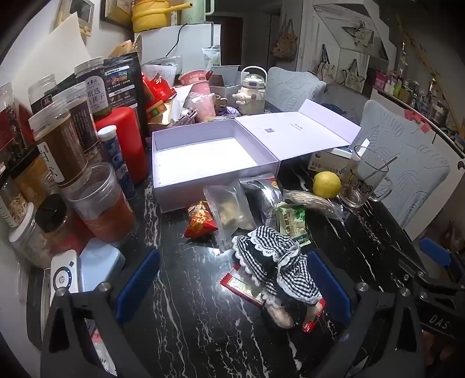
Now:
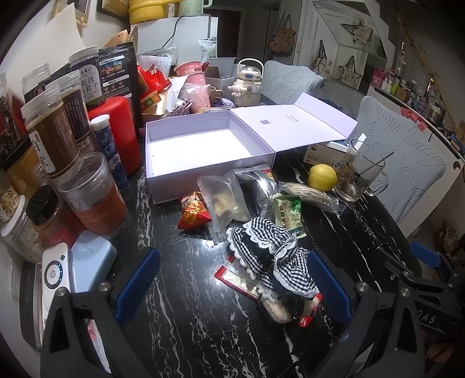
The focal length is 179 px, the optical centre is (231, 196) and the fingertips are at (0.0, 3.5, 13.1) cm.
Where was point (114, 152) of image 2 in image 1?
[121, 162]
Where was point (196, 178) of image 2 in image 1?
[202, 187]
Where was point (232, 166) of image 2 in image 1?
[237, 176]
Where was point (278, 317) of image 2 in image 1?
[282, 323]
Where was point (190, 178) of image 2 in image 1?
[196, 187]
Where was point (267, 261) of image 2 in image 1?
[271, 268]
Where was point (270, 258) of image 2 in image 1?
[274, 266]
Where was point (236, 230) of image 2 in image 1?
[241, 238]
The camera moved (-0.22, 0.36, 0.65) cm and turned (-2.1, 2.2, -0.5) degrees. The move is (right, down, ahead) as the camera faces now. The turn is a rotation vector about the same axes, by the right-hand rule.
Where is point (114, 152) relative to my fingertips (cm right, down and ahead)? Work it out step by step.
In image 1: (121, 162)
Lens distortion: too large to triangulate
Estimated depth ≈ 24.1 cm
Right of the camera ≈ -19.3 cm
Down from the camera ≈ -7.2 cm
Offset = (right, down, depth) - fingertips = (-19.3, -7.2, 24.1) - (0.0, 3.5, 13.1) = (-19.3, -10.7, 11.0) cm
Between the fingers? no
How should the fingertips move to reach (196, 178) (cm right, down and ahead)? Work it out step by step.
In image 1: (202, 187)
Lens distortion: small
Corrected for the turn = (202, 187) rotated by (2.1, -2.2, 0.5) degrees = (195, 180)
Shift in y = 180 - 178 = 2 px, too small to triangulate
Estimated depth ≈ 27.8 cm
Right of the camera = (x - centre x) * depth / focal length = (196 - 231) * 27.8 / 179 = -5.4 cm
Down from the camera = (y - centre y) * depth / focal length = (178 - 196) * 27.8 / 179 = -2.8 cm
Offset = (right, down, depth) - fingertips = (-5.4, -2.8, 27.8) - (0.0, 3.5, 13.1) = (-5.4, -6.3, 14.7) cm
Between the fingers? no
